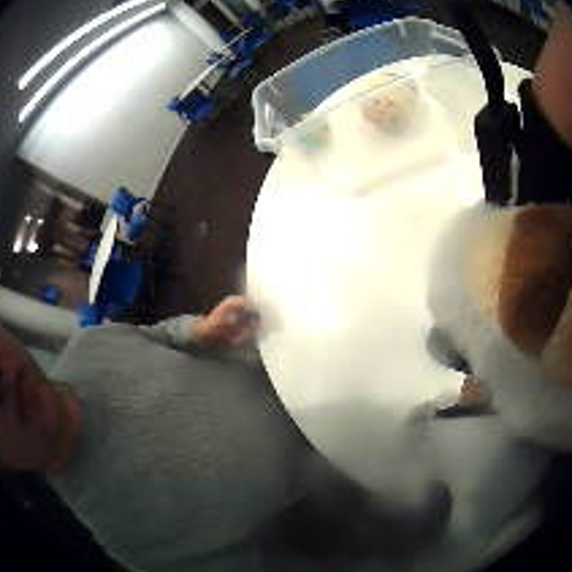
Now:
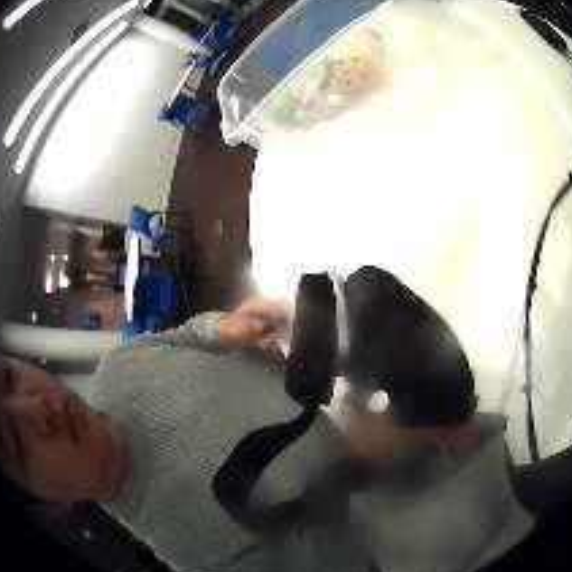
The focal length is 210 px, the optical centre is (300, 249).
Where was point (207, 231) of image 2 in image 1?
[188, 231]
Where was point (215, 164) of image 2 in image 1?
[211, 166]
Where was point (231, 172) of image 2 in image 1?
[229, 178]
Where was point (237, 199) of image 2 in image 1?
[231, 205]
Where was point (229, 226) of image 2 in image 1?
[214, 230]
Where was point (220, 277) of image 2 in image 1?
[196, 278]
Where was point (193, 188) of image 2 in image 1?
[185, 184]
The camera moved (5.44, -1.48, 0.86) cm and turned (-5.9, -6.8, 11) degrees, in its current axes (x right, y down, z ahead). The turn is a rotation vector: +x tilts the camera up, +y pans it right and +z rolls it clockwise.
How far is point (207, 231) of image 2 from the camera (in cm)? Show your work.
In image 1: (188, 231)
Lens distortion: too large to triangulate
Depth by eye ~ 241.5 cm
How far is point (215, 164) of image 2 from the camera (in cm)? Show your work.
In image 1: (211, 166)
Lens distortion: too large to triangulate
Depth by eye ~ 254.8 cm
